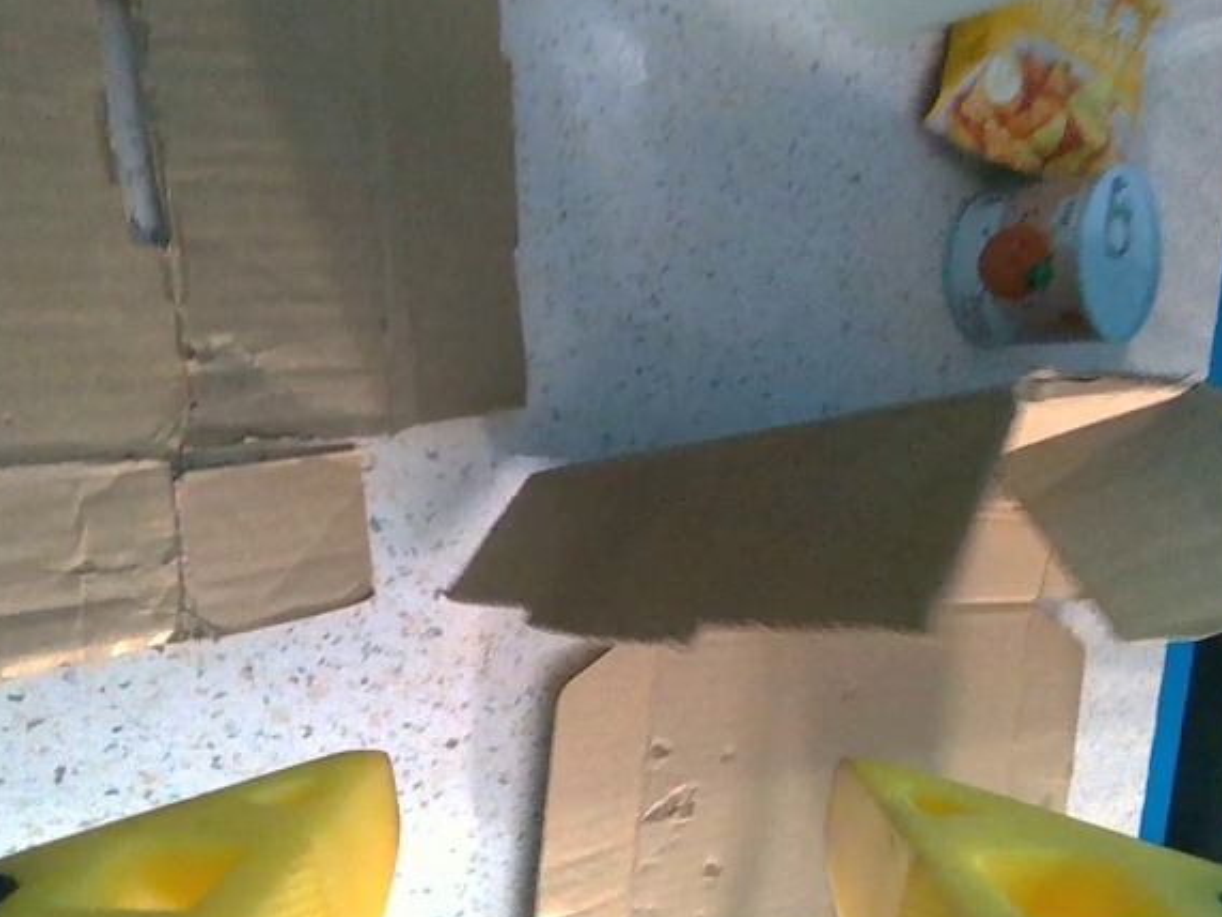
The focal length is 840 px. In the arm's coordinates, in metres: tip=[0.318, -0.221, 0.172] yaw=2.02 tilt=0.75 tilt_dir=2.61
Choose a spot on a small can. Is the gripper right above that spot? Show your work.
Small can: pixel (1050, 261)
Going straight down, the gripper lands at: (248, 585)
Gap right in the image ≈ 0.306 m
Gap up in the image ≈ 0.111 m
Image right, in the arm's axes = (cos(yaw), sin(yaw)) = (cos(2.02), sin(2.02)) = (-0.434, 0.901)
Image up, in the arm's axes = (-sin(yaw), cos(yaw)) = (-0.901, -0.434)
Move = gap right · image right + gap up · image up = 0.306 · (-0.434, 0.901) + 0.111 · (-0.901, -0.434) = (-0.233, 0.228) m
Goal = tip + move = (0.318, -0.221) + (-0.233, 0.228) = (0.085, 0.007) m
Distance to move = √((-0.233)² + 0.228²) = 0.326 m
Lined up (within 0.02 m)? 0.326 ≥ 0.02, so no
